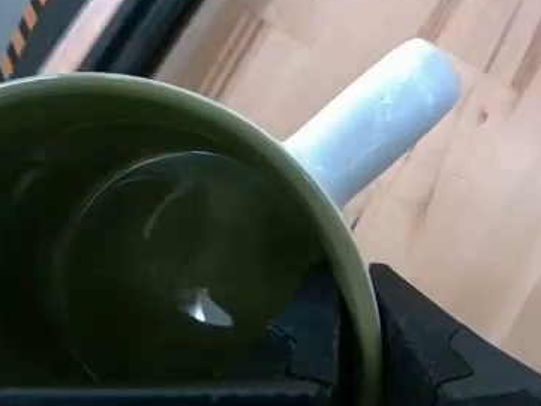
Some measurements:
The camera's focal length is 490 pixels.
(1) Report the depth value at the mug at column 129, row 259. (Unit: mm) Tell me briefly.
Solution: About 136 mm from the camera.
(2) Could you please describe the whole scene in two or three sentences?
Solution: A close-up view looks down into a mug with a glossy green inside and a white handle pointing to the upper right. Black gripper fingers hold its rim near the bottom of the picture. Behind it is a light wooden surface, with a black-and-orange striped edge in the top left corner.
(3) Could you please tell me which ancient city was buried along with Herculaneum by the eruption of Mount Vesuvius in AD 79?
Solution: The city was Pompeii.
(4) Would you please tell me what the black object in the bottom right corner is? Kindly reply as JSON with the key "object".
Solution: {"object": "gripper finger"}
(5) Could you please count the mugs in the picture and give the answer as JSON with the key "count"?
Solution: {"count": 1}
